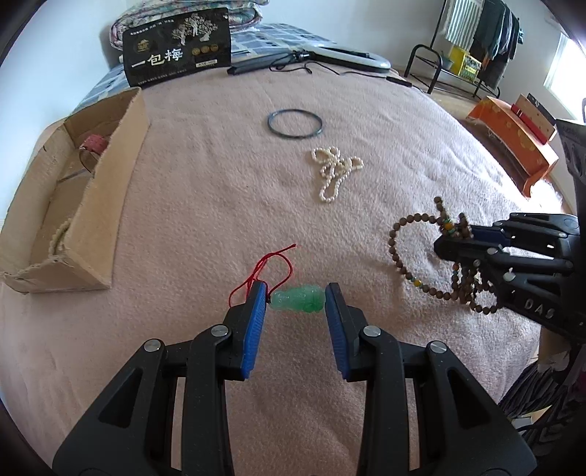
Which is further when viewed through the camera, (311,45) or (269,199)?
(311,45)

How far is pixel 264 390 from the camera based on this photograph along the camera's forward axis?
0.383 feet

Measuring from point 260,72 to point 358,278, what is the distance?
420 millimetres

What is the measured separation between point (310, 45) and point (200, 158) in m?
0.500

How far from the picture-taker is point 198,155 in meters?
0.219

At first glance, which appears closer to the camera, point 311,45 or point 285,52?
point 285,52

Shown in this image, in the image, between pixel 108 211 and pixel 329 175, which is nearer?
pixel 108 211

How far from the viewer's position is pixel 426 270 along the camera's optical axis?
0.170 m

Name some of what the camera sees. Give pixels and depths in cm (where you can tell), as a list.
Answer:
- ring light [348,56]
- open cardboard box [73,190]
- black printed box [177,48]
- dark bangle [295,123]
- red cord [269,269]
- blanket [205,190]: 19.3 cm

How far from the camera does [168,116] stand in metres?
0.263

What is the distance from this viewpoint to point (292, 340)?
0.446 ft

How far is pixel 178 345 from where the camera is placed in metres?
0.072

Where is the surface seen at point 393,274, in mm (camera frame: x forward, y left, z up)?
(166, -79, -35)

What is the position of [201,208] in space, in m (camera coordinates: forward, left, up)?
(0.183, 0.079, 0.019)

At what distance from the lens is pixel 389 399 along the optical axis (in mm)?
45

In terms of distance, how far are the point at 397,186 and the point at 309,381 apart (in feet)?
0.649

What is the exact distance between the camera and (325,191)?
20.3 centimetres

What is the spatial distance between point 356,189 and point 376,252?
6.6 cm
